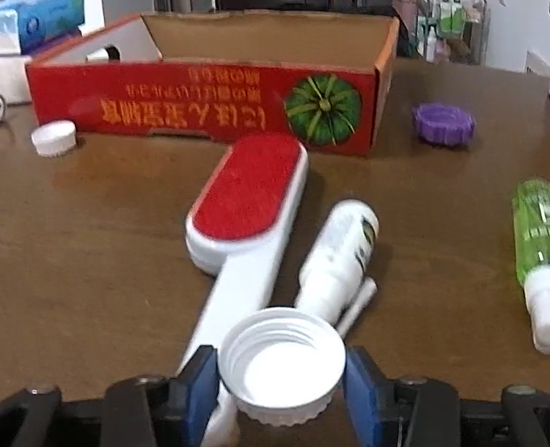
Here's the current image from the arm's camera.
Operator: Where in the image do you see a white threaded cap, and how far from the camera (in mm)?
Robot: 284,368, 141 mm
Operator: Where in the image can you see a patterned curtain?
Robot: I can't tell, because I don't see any patterned curtain.
